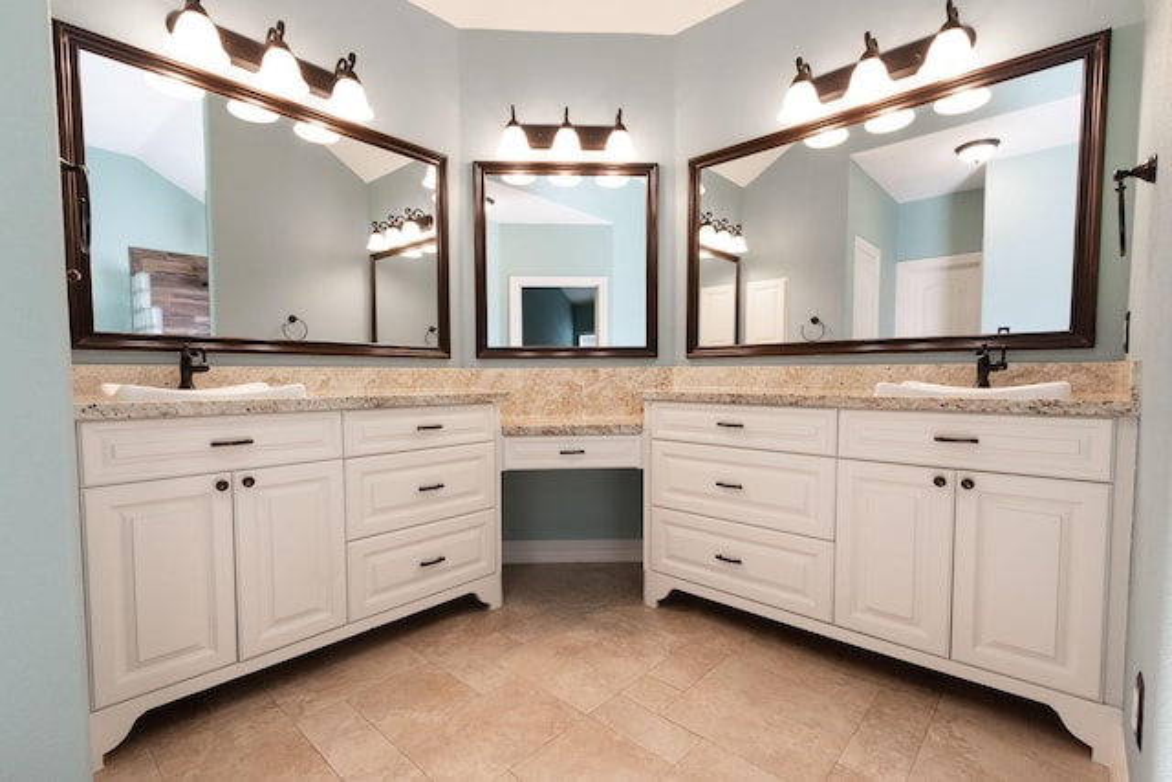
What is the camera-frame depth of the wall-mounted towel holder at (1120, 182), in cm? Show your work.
Edge pixels: (1123, 169), (1123, 256)
Real span parallel to the image plane ≈ 21.1 cm
Span in the image = 256 - 169 = 87 px
Focal length ≈ 500 px
Distance from the camera = focal length × real span / span in the image = 500 × 21.1 / 87 = 121.3 cm
